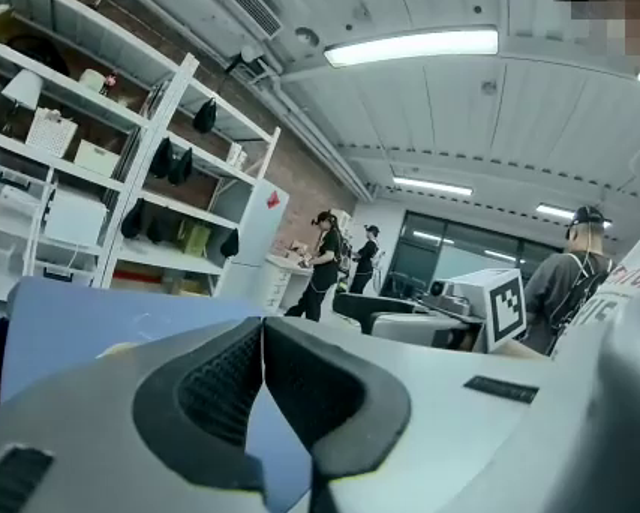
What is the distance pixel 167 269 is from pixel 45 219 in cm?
126.6

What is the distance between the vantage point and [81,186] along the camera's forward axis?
0.99m

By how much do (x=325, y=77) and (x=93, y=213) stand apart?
249.4 centimetres

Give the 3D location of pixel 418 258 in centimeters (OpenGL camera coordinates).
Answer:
(212.9, -9.3, -499.8)

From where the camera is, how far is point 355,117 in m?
2.70

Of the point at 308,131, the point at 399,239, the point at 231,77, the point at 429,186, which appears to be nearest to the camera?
the point at 231,77

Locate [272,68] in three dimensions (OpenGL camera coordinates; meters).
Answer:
(-0.373, 1.833, -1.710)

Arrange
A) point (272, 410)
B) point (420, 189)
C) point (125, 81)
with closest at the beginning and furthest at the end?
point (272, 410) → point (125, 81) → point (420, 189)

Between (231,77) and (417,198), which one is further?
(417,198)

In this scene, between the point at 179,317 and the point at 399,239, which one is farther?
the point at 399,239

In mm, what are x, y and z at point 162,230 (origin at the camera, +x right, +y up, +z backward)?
(-975, 132, -1189)

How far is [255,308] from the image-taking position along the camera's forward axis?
2.777 feet

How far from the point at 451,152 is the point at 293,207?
2.40 meters

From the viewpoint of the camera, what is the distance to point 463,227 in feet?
15.26

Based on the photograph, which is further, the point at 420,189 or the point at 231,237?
the point at 420,189

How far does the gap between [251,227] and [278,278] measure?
95.4 cm

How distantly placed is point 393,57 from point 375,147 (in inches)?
87.45

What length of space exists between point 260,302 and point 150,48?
2650 millimetres

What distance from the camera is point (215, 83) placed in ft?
5.33

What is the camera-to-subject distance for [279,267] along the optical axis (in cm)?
273.1

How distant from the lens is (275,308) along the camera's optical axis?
2967 mm

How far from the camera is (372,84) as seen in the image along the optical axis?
198.3 cm

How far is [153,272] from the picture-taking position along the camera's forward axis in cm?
170.6
